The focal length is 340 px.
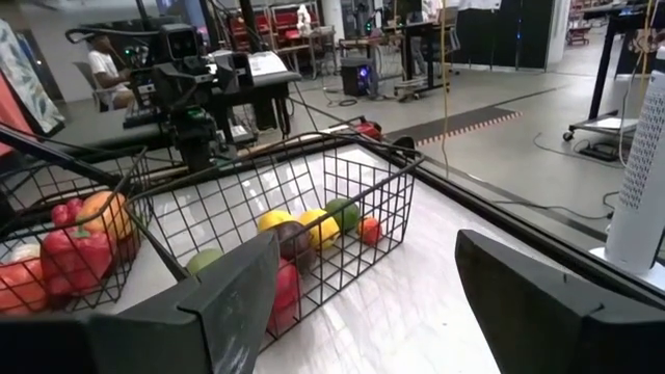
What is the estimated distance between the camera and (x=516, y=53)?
518.1 cm

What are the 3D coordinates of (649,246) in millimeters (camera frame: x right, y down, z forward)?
(1256, 232, 1343)

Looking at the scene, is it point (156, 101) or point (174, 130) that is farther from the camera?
point (174, 130)

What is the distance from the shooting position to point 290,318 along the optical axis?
1.122 feet

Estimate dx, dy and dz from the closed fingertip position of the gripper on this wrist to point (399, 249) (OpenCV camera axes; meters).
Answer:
(0.074, 0.061, 0.335)

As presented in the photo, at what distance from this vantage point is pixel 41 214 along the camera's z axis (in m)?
0.67

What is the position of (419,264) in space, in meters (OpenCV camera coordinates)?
(0.102, 0.092, 0.414)

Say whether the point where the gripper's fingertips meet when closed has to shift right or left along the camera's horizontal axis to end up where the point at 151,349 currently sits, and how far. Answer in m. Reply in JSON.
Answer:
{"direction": "left", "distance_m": 0.035}

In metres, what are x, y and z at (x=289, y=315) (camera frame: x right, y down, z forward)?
(-0.045, 0.125, 0.336)

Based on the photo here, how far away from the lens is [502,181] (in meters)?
2.46

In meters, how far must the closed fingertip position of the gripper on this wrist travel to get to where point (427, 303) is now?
0.28

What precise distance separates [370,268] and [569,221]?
199.2 cm

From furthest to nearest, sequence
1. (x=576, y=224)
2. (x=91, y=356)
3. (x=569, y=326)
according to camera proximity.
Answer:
(x=576, y=224) > (x=569, y=326) > (x=91, y=356)

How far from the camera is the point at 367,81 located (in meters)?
4.84

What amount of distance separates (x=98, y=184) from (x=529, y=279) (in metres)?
0.85

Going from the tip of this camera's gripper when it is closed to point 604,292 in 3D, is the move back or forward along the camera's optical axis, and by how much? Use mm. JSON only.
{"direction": "back", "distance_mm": 42}

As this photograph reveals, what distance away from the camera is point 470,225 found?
1.558ft

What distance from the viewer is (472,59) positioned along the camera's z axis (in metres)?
5.50

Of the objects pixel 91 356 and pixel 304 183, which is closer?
pixel 91 356

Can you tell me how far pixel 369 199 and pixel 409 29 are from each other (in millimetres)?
4517

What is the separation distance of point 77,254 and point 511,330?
18.73 inches

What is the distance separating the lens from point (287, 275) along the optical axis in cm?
33.1

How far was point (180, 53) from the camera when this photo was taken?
549 millimetres

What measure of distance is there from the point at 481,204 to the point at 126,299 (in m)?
0.50

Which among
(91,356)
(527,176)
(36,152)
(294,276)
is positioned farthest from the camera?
(527,176)

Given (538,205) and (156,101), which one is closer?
(156,101)

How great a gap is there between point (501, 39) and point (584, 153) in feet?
10.65
